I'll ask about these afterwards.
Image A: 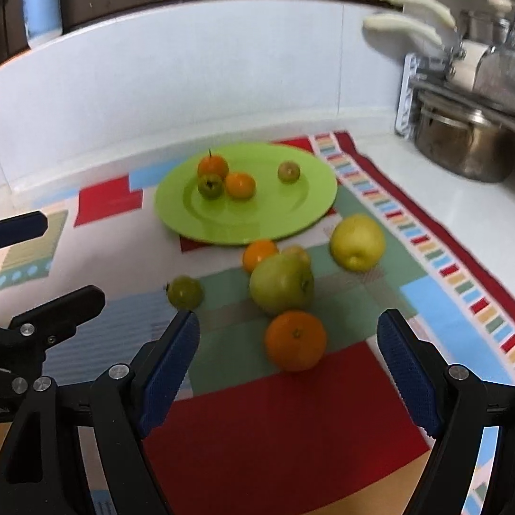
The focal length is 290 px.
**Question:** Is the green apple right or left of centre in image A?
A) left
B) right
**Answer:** B)

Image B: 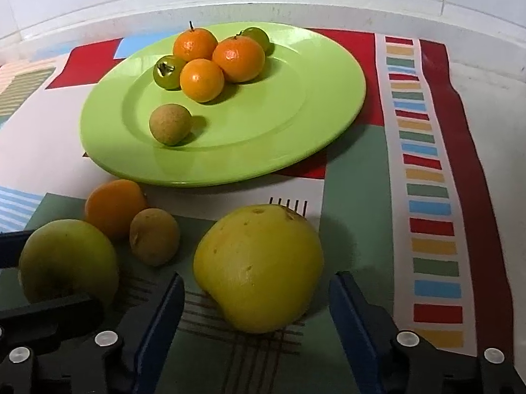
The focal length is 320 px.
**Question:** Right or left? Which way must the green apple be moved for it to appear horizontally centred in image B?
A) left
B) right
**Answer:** B)

